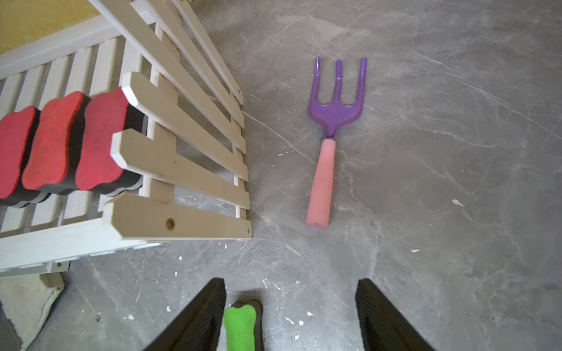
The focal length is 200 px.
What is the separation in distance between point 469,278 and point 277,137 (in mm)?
258

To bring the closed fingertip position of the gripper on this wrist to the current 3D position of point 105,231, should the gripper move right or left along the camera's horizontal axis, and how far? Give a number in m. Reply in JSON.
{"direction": "left", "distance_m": 0.114}

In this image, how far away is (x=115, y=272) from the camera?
275 mm

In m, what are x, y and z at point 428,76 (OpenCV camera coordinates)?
(0.186, -0.123, 0.260)

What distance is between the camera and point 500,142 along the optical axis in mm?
223

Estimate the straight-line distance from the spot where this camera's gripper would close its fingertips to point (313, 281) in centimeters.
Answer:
14.4

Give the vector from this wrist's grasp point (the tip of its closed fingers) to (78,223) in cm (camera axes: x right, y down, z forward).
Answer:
(-13.7, -2.2, 3.3)

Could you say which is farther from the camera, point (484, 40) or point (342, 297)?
point (484, 40)

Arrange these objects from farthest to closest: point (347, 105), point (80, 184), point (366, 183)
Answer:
point (347, 105) > point (366, 183) > point (80, 184)

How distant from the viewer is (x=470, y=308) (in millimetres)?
190

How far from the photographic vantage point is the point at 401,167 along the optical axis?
9.33 inches

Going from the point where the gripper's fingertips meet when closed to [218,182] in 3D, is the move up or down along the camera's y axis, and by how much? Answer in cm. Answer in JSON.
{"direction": "up", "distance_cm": 4.5}

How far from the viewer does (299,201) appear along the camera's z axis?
0.821 ft

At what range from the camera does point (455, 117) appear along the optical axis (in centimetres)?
24.0

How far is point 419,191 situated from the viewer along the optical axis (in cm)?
22.6

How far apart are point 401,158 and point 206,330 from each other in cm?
24.7

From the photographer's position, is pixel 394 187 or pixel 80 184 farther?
pixel 394 187

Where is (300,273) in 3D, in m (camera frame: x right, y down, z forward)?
(0.016, 0.104, 0.228)

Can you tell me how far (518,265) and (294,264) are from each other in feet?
0.723

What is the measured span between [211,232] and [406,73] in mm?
302

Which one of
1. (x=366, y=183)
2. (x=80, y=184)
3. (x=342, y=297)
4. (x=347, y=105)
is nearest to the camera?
(x=80, y=184)

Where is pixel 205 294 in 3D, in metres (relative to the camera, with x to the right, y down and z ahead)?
(-0.033, 0.045, 0.081)

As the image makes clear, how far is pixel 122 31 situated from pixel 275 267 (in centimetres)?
23.3

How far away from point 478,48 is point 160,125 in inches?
14.87

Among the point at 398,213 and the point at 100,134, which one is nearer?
the point at 100,134

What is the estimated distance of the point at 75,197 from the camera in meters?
0.149

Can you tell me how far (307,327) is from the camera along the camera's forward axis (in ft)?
0.697
